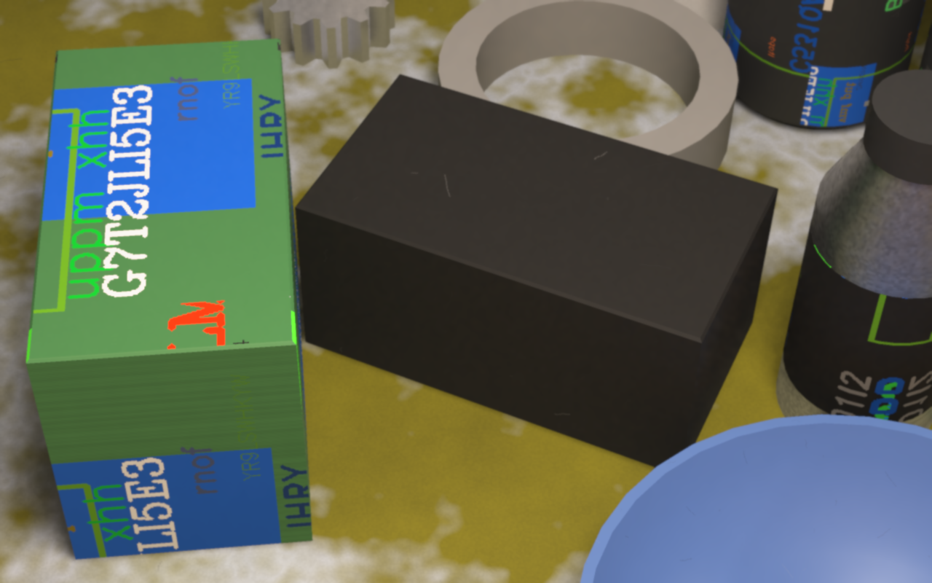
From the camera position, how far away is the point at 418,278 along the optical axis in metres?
0.478

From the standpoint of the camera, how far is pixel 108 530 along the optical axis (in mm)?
455

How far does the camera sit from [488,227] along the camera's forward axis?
1.558ft

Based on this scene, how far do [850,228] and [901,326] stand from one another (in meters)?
0.032

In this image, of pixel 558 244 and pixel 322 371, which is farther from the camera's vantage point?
pixel 322 371

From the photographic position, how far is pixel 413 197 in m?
0.483

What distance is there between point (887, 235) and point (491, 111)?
0.130 m

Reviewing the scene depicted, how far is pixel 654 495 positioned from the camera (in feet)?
1.442

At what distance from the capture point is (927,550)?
1.488 ft

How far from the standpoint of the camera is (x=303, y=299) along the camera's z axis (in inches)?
19.94

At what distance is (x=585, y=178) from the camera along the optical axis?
48.9 cm

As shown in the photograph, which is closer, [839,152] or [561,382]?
[561,382]

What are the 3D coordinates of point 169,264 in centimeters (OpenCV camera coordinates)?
(-7.5, -0.7, 43.0)

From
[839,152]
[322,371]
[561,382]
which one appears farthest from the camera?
[839,152]

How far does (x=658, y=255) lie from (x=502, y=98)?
0.154 metres

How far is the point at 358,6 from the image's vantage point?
0.611 meters

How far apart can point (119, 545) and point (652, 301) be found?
15.8 cm

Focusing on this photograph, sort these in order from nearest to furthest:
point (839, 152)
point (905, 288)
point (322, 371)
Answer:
point (905, 288), point (322, 371), point (839, 152)

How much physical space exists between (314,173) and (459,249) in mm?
121

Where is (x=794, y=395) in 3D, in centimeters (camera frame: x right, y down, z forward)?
(9.5, 3.0, 49.3)

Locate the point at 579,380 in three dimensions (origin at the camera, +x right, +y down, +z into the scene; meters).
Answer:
(0.032, 0.025, 0.477)

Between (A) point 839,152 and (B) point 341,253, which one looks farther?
(A) point 839,152

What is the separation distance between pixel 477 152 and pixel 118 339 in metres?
0.132
